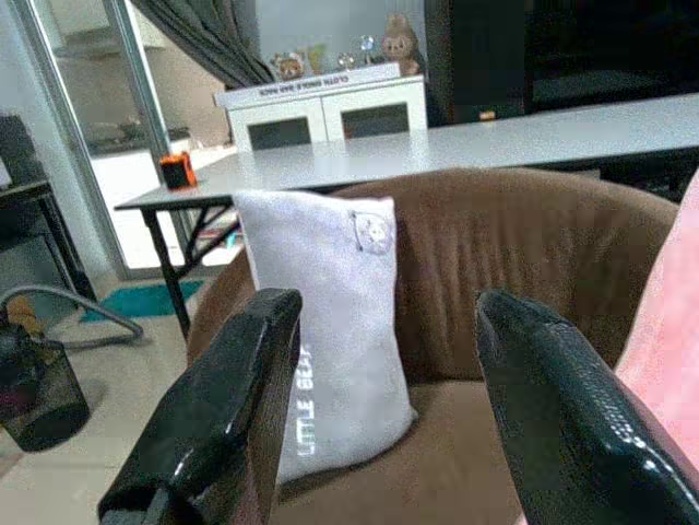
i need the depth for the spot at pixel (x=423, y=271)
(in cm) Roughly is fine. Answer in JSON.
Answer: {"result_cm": 80}
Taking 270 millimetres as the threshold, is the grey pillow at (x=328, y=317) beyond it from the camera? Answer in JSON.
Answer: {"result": true}
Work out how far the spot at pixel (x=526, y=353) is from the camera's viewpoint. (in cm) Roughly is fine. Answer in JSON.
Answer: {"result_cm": 8}
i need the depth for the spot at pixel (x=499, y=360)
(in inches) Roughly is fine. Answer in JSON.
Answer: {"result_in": 4}
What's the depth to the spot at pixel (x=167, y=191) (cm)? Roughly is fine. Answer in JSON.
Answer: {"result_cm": 109}
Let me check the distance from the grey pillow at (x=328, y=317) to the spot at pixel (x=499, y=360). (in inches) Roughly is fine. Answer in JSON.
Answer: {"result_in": 21}
